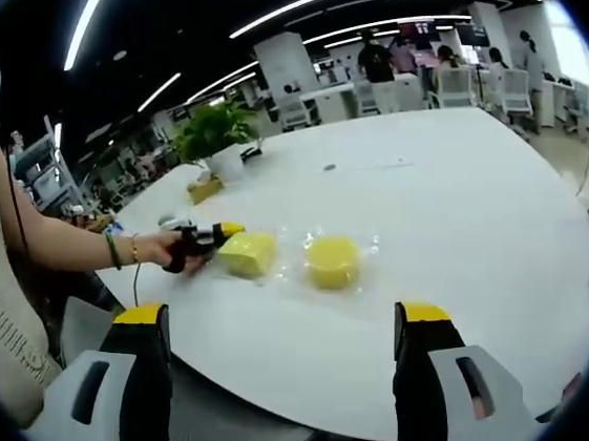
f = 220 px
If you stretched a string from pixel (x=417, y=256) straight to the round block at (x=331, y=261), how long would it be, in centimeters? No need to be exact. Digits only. 13
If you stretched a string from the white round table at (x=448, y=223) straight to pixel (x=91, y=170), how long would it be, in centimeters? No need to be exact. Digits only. 626
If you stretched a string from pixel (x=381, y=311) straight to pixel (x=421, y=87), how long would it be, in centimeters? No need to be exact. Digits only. 329
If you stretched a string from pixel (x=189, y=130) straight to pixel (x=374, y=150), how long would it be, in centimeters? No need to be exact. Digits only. 68
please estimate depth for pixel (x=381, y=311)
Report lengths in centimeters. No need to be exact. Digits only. 25
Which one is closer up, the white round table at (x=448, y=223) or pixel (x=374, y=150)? white round table at (x=448, y=223)
